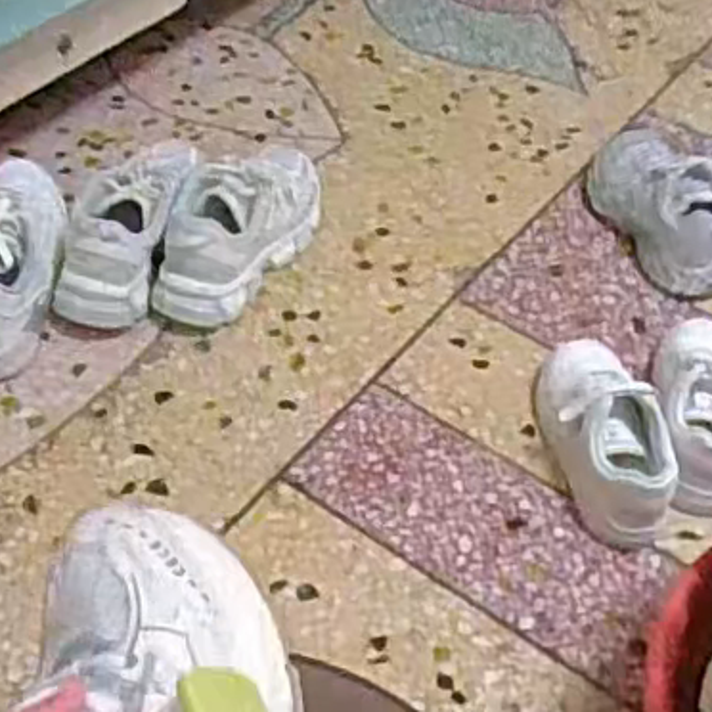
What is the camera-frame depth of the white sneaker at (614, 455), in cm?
106.4
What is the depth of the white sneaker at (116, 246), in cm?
127.2
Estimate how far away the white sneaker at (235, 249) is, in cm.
125.3
